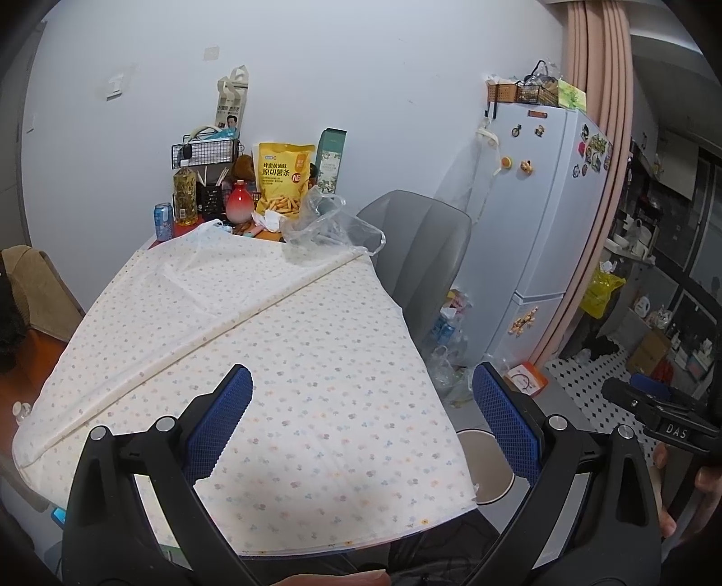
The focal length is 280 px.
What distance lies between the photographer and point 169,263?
1.858ft

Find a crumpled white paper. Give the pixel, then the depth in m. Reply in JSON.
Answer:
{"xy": [269, 221], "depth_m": 0.876}

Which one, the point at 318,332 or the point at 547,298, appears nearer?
the point at 318,332

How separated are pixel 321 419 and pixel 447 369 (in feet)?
3.234

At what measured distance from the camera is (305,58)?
2.714 feet

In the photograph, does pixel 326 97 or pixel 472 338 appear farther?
pixel 472 338

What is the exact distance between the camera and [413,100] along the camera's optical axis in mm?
1035

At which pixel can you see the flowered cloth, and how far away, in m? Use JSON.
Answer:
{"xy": [271, 343], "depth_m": 0.437}

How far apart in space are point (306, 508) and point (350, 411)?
0.497 feet

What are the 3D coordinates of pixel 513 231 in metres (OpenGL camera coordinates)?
(0.680, 0.259, -1.088)

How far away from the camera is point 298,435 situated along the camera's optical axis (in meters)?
0.306

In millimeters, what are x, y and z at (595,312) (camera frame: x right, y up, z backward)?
(1378, -137, -1193)

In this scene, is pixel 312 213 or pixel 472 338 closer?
pixel 312 213

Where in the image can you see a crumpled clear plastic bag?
[332, 228]

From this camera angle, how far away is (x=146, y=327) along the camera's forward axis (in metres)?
0.392

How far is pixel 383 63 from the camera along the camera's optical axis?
91.4 cm

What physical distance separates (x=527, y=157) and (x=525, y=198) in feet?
0.612

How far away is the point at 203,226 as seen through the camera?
2.012 feet

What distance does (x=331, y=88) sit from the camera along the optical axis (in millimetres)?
931

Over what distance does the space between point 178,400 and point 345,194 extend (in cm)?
107.9
